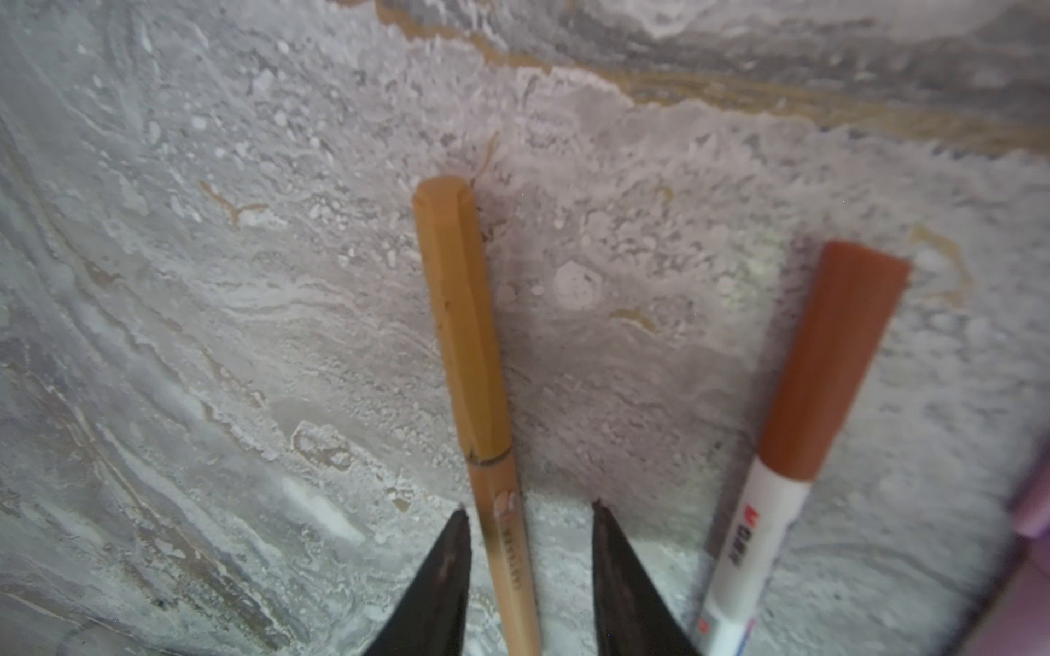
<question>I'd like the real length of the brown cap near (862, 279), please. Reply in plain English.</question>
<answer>Best guess, 0.041m.</answer>
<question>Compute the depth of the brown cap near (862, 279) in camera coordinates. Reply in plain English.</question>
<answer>I'd say 0.061m.</answer>
